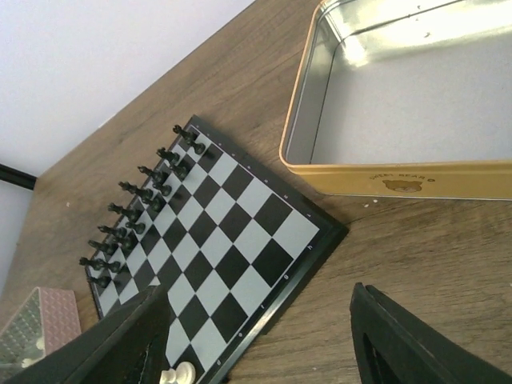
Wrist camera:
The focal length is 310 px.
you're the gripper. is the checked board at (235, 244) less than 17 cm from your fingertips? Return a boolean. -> False
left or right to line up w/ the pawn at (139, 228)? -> left
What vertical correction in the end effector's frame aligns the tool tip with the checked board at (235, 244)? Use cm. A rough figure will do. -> down by 10
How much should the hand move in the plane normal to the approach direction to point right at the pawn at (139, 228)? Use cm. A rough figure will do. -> left by 15, down by 14
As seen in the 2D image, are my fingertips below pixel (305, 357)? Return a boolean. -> False
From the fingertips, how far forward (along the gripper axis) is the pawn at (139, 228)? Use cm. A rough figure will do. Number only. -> 27
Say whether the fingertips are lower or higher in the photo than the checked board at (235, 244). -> Lower
